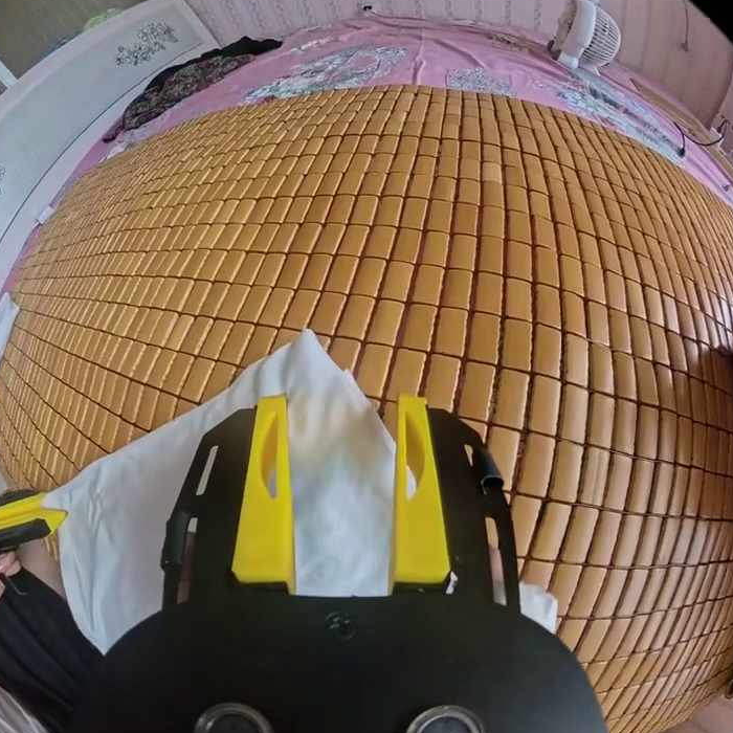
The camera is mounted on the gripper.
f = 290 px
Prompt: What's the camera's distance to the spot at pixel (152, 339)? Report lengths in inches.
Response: 10.0 inches

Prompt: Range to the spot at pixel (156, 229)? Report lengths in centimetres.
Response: 32.6 centimetres

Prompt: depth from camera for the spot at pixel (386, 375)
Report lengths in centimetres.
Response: 21.0 centimetres

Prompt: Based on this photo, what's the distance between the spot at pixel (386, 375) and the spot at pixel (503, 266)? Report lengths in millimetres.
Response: 137 millimetres

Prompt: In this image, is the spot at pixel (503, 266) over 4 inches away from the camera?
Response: yes

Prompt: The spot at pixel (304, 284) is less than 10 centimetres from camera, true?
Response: no

